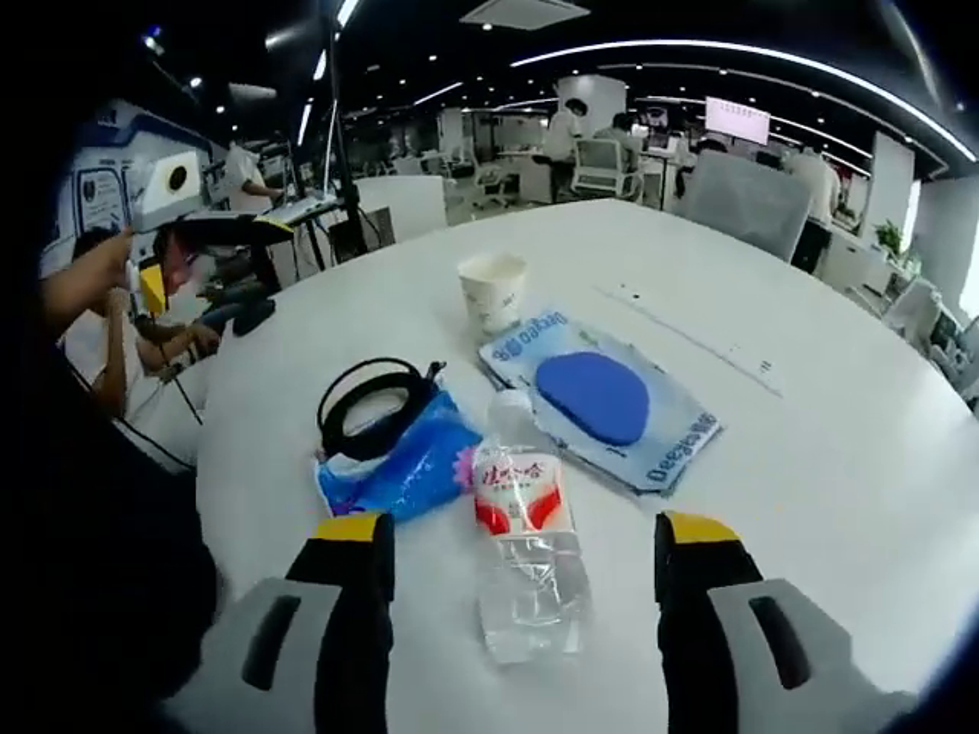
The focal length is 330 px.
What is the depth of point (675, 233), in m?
0.682
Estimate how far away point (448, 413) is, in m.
0.230
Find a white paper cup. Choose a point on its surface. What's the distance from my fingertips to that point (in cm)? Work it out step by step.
Where the fingertips would meet: at (542, 505), depth ≈ 12.8 cm
White paper cup: at (484, 305), depth ≈ 31.3 cm
Ahead = object depth − fingertip depth = 31.3 − 12.8 = 18.5 cm
Right of the fingertips ≈ -4.2 cm
Down from the fingertips ≈ -12.2 cm
Total distance = √(ahead² + right² + down²) = √(18.5² + (-4.2)² + (-12.2)²) = 22.6 cm
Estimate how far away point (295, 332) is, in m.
0.409
